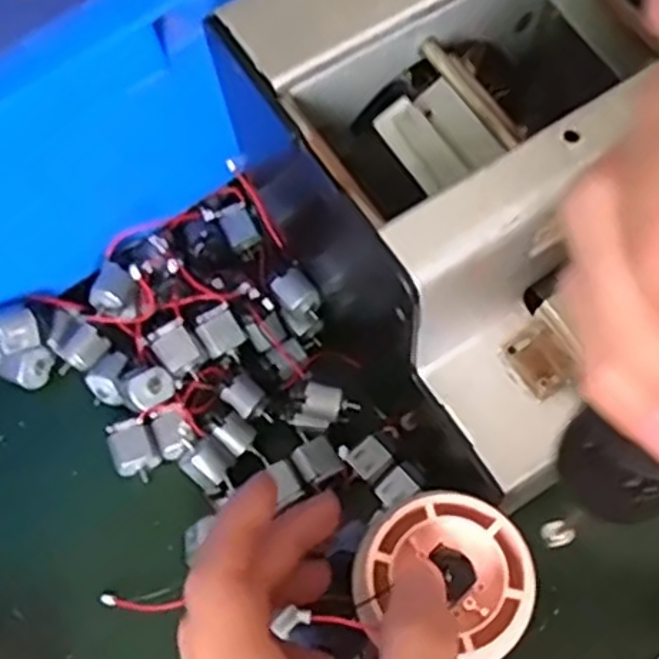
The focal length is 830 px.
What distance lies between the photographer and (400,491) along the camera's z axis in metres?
0.348

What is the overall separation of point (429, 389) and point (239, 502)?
0.263 ft

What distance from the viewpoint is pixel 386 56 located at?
298 mm

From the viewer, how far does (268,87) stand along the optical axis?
10.82 inches

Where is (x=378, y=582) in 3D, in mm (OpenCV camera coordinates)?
(17, 84, 265)

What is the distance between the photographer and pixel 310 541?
0.937 ft

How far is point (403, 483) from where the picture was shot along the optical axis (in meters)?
0.349

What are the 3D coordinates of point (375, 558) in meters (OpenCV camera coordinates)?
(0.016, 0.077, 0.269)

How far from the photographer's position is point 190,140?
0.358 meters

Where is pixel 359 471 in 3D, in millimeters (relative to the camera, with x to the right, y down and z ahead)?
(14, 63, 356)

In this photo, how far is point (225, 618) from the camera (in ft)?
0.754

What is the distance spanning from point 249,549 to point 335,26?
0.574 ft

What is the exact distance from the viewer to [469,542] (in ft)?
0.906

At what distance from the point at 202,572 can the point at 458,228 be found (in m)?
0.126

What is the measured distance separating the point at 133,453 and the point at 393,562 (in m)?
0.149

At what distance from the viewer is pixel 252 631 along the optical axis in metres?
0.231
